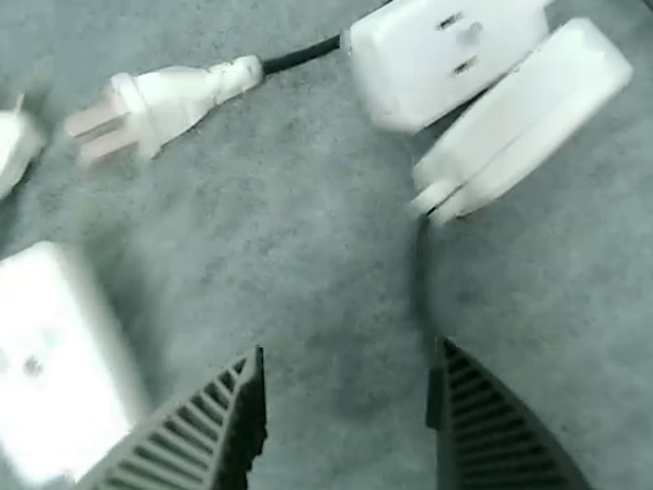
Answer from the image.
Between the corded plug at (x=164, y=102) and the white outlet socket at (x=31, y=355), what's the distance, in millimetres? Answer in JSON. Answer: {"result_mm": 72}
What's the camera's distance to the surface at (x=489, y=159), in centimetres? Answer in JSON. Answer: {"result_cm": 14}
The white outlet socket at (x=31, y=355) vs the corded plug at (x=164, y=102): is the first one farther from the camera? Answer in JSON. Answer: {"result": false}
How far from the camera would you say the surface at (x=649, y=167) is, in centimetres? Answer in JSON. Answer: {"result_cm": 17}
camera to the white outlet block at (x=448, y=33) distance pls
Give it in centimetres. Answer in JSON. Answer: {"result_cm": 15}
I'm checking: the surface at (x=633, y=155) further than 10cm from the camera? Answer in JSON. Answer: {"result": true}
